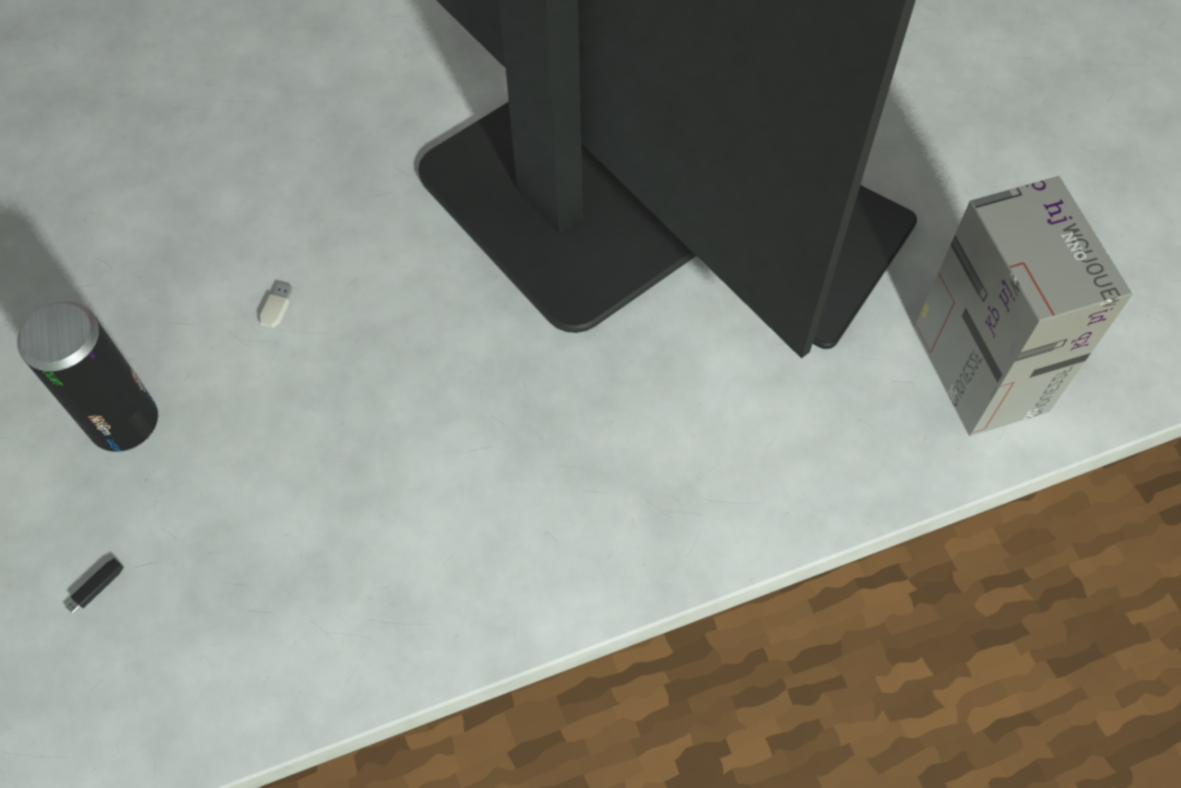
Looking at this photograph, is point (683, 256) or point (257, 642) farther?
point (683, 256)

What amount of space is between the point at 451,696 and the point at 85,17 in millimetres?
720

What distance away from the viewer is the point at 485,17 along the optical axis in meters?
0.934

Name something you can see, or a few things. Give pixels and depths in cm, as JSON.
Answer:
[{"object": "can", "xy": [88, 376], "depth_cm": 82.6}, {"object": "monitor", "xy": [684, 135], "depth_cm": 78.9}]

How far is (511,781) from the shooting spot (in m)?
1.641

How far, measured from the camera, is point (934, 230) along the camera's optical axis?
1.010 m

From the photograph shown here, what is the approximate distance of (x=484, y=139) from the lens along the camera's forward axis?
104.5 cm

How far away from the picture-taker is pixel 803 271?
767 millimetres

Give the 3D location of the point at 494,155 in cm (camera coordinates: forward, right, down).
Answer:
(103.7, -8.1, -20.0)

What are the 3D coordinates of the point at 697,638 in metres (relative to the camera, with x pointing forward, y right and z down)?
(1.729, 0.150, 0.341)

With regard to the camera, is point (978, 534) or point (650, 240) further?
point (978, 534)

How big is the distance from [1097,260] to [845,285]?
8.63 inches

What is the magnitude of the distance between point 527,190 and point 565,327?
0.123 metres

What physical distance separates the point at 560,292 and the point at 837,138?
35.8 cm

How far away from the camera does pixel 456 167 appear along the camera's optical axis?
103.1cm

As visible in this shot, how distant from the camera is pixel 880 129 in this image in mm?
1059

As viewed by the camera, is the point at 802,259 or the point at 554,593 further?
the point at 554,593

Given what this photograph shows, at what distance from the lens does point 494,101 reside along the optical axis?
107.7 centimetres
